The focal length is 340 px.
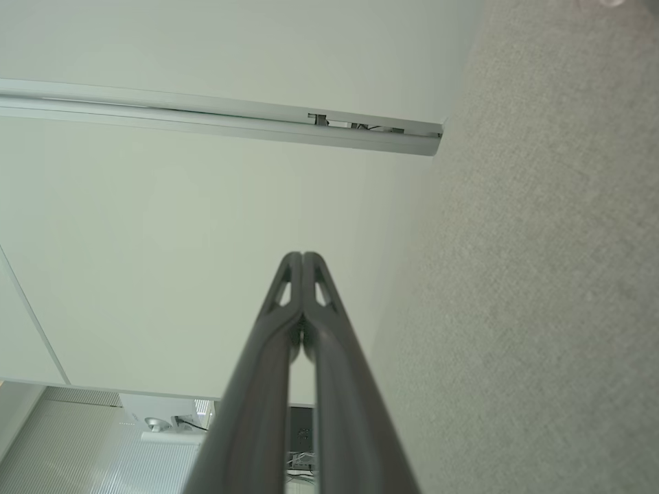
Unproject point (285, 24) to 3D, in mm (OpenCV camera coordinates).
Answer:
(-75, -376, 554)

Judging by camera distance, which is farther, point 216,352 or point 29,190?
point 216,352

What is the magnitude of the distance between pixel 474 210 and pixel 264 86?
19.31 inches

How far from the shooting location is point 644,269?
0.472 feet

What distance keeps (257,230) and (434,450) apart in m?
0.601

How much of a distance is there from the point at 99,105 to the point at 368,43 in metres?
0.538

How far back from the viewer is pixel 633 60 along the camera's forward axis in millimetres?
153

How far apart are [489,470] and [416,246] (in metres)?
0.239

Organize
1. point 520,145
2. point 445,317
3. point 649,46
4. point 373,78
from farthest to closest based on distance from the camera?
point 373,78 → point 445,317 → point 520,145 → point 649,46

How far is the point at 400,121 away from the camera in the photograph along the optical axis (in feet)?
2.139

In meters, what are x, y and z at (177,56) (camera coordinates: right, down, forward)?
(-0.277, -0.348, 0.586)

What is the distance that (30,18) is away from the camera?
0.545 m

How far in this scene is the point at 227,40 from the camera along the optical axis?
56.8 cm

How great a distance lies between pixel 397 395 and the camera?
0.410 m

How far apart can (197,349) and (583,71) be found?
114.3 cm

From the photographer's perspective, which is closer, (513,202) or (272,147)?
(513,202)

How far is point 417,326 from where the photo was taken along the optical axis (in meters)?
0.375

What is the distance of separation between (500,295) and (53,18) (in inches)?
32.19

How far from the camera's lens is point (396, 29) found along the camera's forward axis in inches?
22.10

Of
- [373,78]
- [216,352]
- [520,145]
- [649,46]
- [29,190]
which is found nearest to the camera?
[649,46]

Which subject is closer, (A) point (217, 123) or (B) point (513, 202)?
(B) point (513, 202)

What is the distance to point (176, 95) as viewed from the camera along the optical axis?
62.4 centimetres

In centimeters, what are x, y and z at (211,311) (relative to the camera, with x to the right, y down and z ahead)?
(-34.8, 18.9, 97.1)
